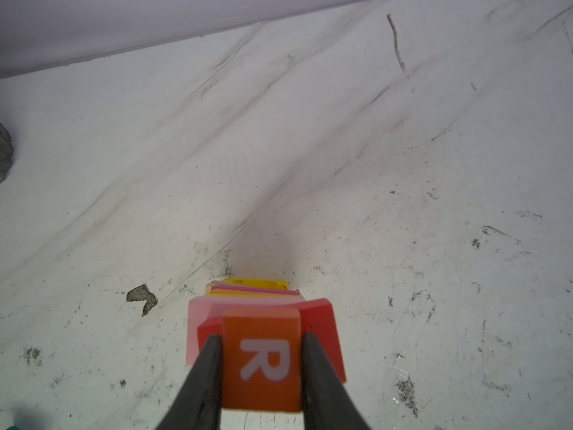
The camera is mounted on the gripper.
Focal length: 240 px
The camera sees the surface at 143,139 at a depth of 9.9 in.
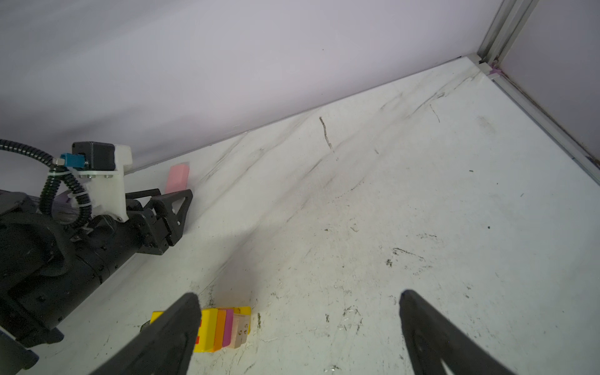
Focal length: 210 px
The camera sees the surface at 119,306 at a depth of 12.1 in.
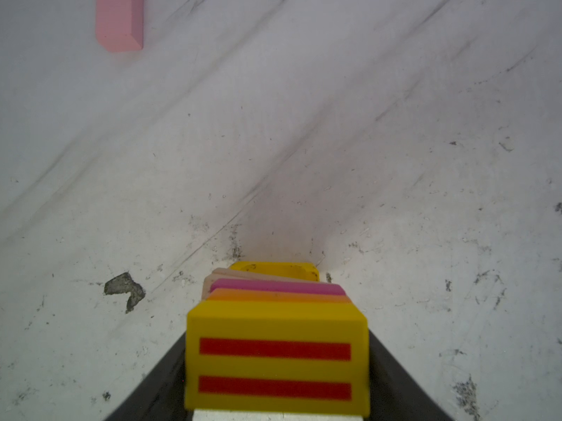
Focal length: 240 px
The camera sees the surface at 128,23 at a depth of 6.8 in.
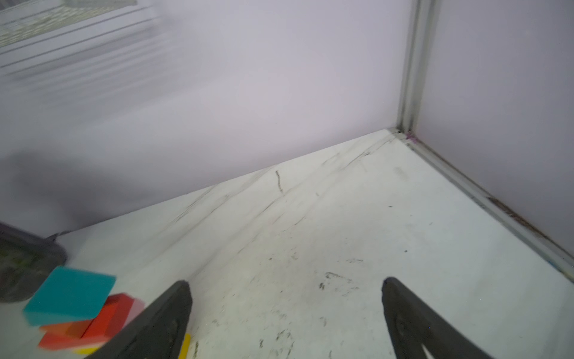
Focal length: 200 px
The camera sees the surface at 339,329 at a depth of 9.1 in.
